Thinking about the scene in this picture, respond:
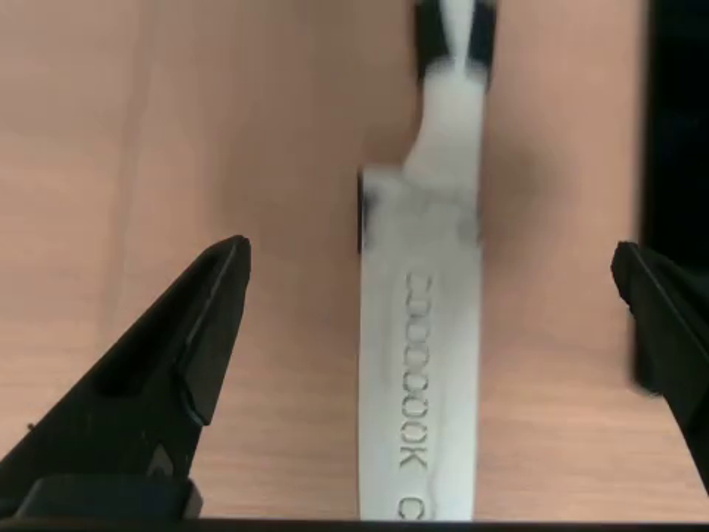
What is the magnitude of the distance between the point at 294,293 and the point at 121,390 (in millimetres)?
94

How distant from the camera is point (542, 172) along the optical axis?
6.92 inches

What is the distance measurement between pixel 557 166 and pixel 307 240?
3.83 inches

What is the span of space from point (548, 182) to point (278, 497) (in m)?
0.147

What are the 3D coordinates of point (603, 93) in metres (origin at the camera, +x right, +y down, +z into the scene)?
(0.097, -0.067, 0.180)

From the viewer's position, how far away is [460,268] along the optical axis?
165 millimetres

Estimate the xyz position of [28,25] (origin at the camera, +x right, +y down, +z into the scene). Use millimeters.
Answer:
(-118, -88, 187)

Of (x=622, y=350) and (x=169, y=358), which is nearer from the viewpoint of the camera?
(x=169, y=358)

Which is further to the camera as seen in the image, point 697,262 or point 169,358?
point 697,262

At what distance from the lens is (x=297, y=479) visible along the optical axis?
164 mm

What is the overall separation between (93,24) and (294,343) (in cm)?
14.0

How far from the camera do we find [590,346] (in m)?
0.167

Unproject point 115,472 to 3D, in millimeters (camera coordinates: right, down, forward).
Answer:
(-31, 27, 67)

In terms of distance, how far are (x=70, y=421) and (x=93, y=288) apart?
0.114 metres

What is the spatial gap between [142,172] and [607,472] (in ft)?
0.644

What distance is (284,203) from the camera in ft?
0.580

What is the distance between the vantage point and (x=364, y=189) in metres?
0.168

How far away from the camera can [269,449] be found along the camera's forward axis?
166 mm

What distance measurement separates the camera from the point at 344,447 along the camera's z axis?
0.541 feet

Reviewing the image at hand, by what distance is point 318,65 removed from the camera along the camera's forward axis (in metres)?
0.183

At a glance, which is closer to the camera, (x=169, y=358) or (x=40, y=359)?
(x=169, y=358)
